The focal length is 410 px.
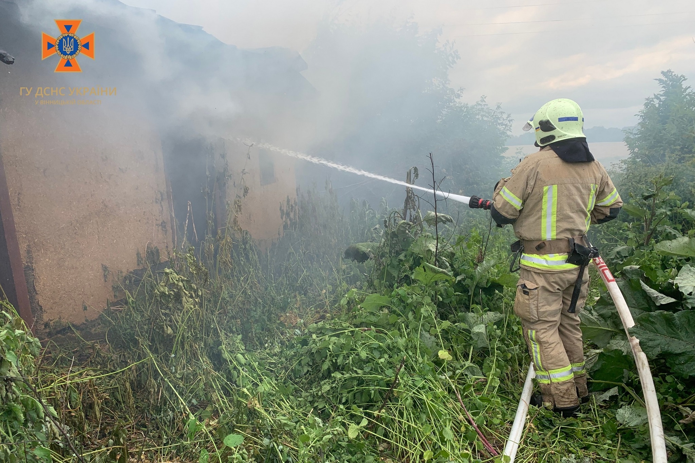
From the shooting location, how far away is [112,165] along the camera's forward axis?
13.7 feet

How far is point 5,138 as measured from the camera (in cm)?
331

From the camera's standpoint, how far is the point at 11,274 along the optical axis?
335 centimetres

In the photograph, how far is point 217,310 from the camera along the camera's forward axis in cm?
328

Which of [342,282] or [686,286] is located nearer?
[686,286]

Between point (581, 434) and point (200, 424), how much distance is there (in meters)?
2.27

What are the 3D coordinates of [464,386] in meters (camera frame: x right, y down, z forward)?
(0.75, 0.99, 2.63)

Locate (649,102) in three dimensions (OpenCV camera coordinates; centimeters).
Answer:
(741, -316, 1009)

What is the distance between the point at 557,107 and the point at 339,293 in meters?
2.75

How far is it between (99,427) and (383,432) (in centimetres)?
168

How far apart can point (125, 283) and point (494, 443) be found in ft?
12.1

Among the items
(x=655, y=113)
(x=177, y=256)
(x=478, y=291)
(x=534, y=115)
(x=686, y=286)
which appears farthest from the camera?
(x=655, y=113)

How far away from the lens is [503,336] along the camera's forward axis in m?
3.18

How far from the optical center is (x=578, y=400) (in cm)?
262

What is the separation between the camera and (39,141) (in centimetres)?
356

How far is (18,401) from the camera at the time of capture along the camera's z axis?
5.80 feet

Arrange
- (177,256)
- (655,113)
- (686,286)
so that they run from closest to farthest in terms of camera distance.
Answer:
(686,286) < (177,256) < (655,113)

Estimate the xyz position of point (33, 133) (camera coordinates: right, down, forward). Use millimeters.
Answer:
(-2686, -836, 3514)

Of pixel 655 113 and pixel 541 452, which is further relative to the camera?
pixel 655 113

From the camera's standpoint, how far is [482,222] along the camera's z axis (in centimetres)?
777

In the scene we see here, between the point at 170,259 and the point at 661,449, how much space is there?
138 inches

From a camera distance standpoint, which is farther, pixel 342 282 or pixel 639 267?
pixel 342 282

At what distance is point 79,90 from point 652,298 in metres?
5.00
